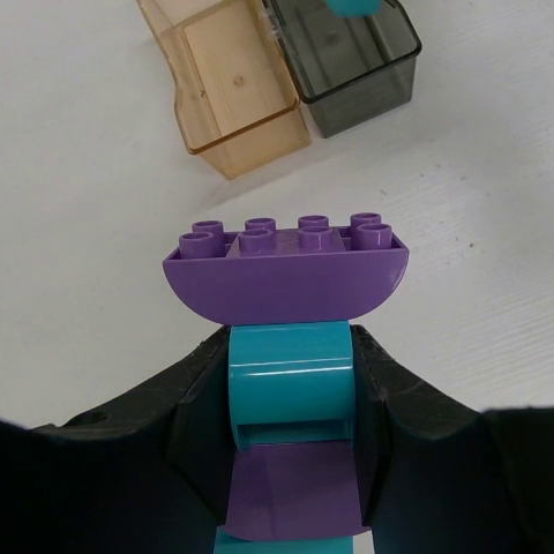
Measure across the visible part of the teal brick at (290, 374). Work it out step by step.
Actual span ≈ 3.2 cm
Endpoints: (288, 324), (294, 442)
Span in the image = √((294 − 288)² + (442 − 324)²) = 118 px
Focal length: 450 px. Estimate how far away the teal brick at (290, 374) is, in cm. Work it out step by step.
Distance from the camera = focal length × actual span ÷ span in the image = 450 × 3.2 ÷ 118 = 12.2 cm
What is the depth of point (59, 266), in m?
0.368
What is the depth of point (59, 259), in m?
0.369
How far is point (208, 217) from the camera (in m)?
0.350
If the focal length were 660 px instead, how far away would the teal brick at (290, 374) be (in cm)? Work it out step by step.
Distance from the camera = focal length × actual span ÷ span in the image = 660 × 3.2 ÷ 118 = 17.9 cm
